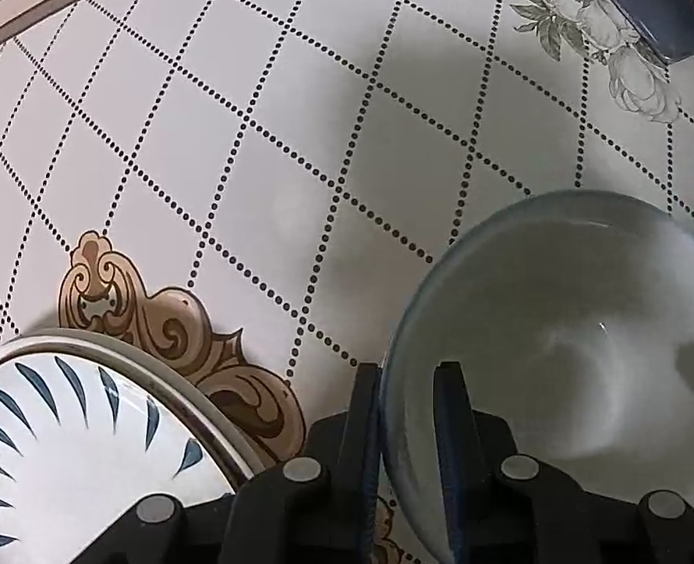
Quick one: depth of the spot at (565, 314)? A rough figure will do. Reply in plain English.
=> Seen from the camera, the spot at (565, 314) lies at a depth of 15 cm.
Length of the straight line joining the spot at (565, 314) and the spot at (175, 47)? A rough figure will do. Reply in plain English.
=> The Euclidean distance from the spot at (565, 314) to the spot at (175, 47) measures 24 cm.
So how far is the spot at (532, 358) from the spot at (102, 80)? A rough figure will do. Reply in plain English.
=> The segment joining the spot at (532, 358) and the spot at (102, 80) has a length of 27 cm.
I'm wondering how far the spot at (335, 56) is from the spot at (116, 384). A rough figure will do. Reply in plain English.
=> From the spot at (116, 384) to the spot at (335, 56) it is 19 cm.
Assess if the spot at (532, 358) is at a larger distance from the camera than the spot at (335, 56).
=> Nope.
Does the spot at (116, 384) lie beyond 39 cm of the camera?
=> Nope.
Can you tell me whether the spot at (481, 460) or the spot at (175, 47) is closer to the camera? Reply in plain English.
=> Between the spot at (175, 47) and the spot at (481, 460), the nearer to the camera turns out to be the spot at (481, 460).
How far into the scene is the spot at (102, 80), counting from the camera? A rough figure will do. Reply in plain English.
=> The distance between the lens and the spot at (102, 80) is 24 cm.
